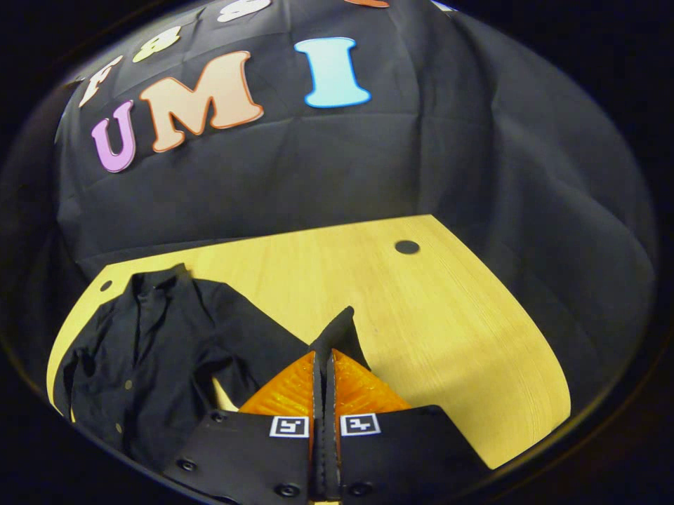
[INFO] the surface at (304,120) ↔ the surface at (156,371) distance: 67.9 cm.
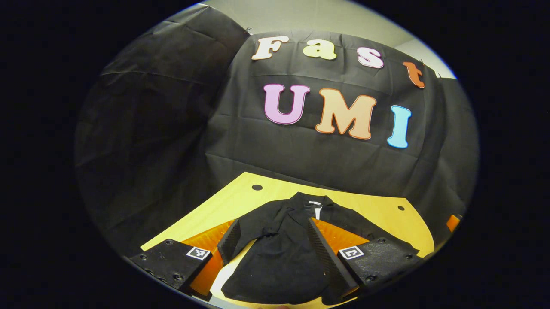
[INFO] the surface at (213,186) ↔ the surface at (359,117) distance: 117.4 cm.
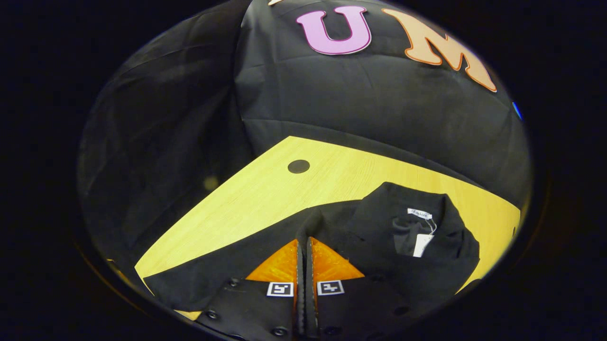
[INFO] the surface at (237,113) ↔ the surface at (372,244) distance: 88.8 cm.
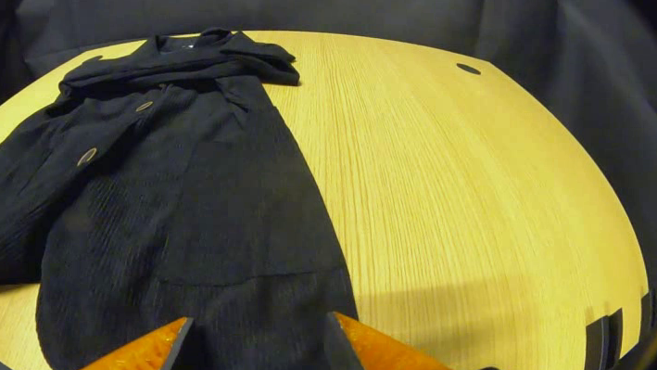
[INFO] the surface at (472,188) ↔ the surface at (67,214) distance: 32.6 cm.
